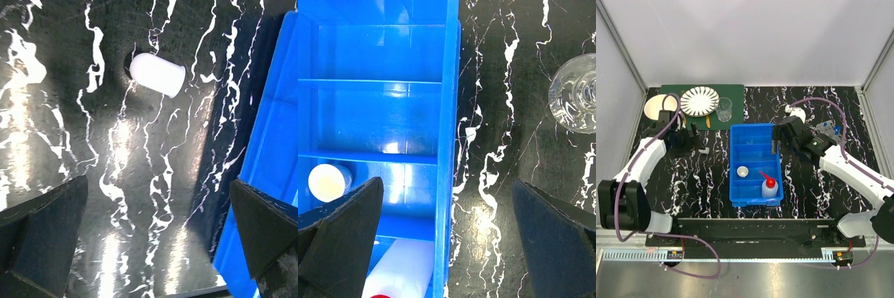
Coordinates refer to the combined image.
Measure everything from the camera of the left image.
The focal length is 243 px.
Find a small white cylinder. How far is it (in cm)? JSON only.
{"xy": [157, 72], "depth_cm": 19.9}
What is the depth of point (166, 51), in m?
0.219
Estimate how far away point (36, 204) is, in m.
0.094
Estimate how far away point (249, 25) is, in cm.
23.5
